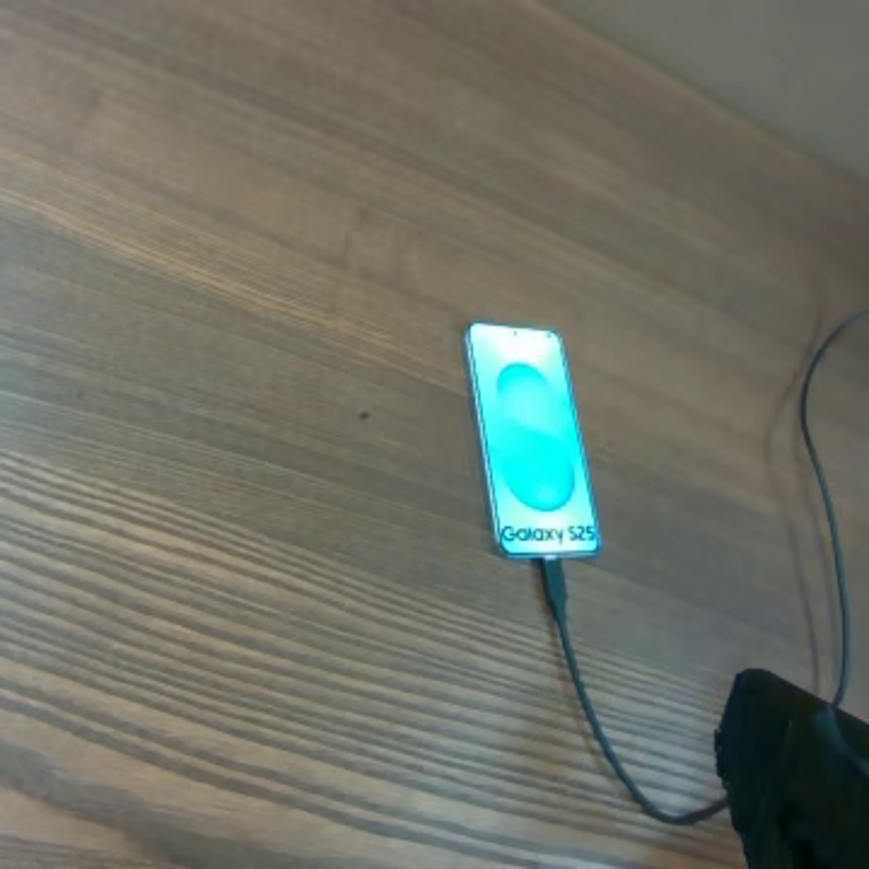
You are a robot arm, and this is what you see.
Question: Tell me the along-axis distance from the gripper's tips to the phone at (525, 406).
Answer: about 0.365 metres

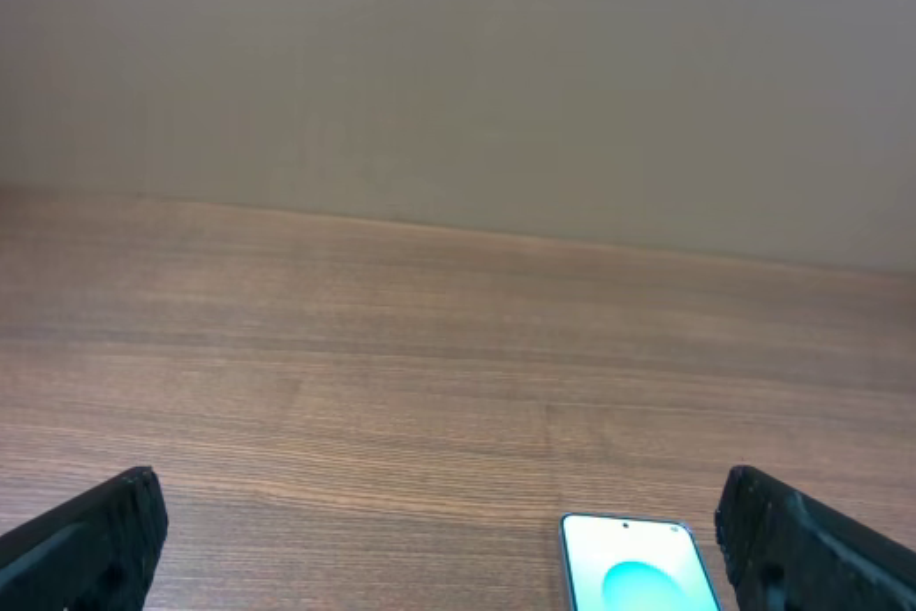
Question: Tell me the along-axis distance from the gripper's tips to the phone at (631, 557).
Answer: about 0.122 metres

